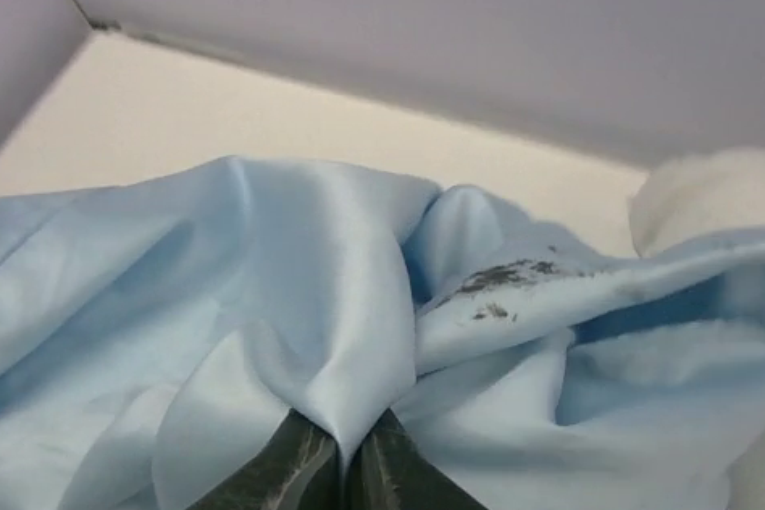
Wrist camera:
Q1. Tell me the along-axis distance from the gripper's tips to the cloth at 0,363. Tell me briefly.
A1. Approx. 68 mm.

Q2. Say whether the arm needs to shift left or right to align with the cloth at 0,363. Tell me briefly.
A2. Left for the cloth at 0,363.

